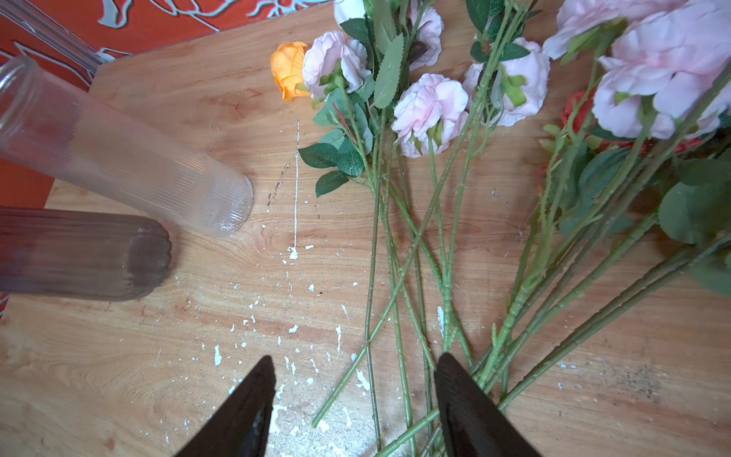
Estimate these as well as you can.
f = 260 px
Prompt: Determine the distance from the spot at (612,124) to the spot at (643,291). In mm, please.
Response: around 119 mm

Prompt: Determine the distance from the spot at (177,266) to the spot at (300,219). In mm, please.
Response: around 191 mm

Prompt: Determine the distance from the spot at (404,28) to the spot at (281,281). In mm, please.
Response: around 296 mm

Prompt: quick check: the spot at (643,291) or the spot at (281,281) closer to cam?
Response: the spot at (643,291)

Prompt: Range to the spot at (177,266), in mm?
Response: around 351 mm

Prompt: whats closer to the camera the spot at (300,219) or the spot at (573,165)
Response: the spot at (573,165)

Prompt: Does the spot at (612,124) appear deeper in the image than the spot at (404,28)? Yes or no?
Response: no

